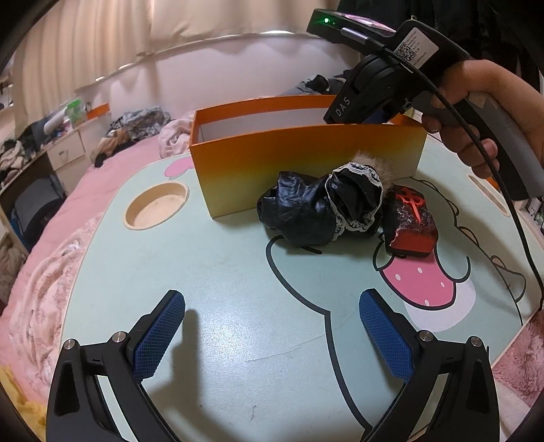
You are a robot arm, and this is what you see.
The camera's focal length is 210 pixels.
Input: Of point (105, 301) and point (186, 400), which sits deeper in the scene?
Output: point (105, 301)
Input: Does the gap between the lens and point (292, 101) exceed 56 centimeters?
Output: no
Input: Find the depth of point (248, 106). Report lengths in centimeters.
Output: 21.4 centimeters
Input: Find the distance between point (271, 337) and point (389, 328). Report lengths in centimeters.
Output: 5.8 centimeters
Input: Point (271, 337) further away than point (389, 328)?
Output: yes
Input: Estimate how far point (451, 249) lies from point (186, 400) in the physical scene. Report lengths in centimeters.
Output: 21.1 centimeters
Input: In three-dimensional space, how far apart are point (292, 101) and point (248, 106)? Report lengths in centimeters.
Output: 5.6 centimeters
